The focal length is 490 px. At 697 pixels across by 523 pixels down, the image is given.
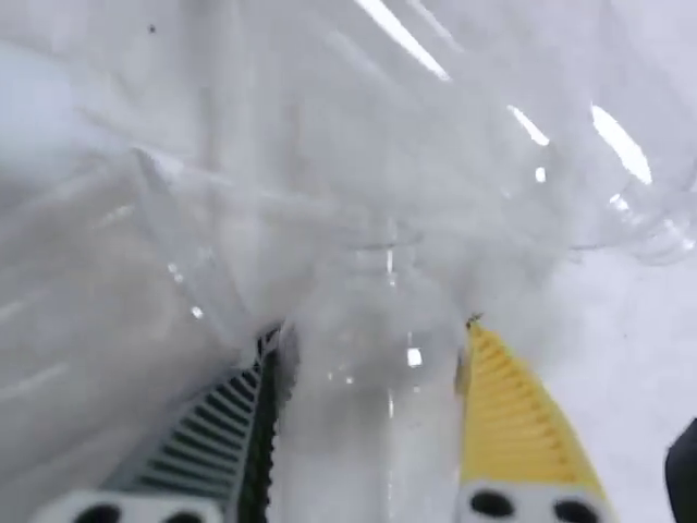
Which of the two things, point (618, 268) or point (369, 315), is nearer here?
point (369, 315)

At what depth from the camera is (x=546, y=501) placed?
71 mm

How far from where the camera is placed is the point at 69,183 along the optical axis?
0.359 feet

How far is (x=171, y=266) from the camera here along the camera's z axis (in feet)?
0.391

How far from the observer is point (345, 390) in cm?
10.7

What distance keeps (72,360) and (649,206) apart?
0.562 feet

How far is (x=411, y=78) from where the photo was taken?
5.07 inches

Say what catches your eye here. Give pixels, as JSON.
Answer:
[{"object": "clear plastic bottle", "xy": [381, 393]}]

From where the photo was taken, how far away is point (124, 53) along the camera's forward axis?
0.357ft

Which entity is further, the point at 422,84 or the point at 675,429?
the point at 675,429

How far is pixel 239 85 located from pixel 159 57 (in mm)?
18

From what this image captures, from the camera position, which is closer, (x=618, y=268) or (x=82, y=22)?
(x=82, y=22)

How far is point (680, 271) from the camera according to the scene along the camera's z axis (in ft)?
0.545

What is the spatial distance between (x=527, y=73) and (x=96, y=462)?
153 mm

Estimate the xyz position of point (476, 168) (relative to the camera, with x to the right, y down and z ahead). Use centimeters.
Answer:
(3.5, -2.6, 13.8)

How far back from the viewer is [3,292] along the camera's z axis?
0.109m

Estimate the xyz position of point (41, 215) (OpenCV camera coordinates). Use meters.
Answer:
(-0.068, -0.010, 0.109)

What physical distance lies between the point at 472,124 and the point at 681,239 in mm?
87
